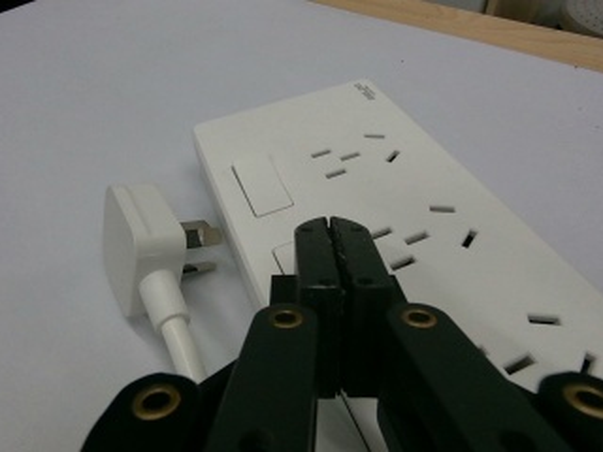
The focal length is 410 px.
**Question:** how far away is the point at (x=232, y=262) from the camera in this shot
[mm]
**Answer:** 154 millimetres.

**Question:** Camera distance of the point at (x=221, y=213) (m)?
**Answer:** 0.146 metres.

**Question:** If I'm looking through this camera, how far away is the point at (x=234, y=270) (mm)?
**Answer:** 152 millimetres.

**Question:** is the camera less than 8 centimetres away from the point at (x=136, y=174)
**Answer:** No.

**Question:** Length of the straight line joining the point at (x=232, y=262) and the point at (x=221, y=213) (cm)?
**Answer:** 2.0 centimetres.

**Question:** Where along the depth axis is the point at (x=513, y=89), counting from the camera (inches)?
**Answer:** 8.8 inches.

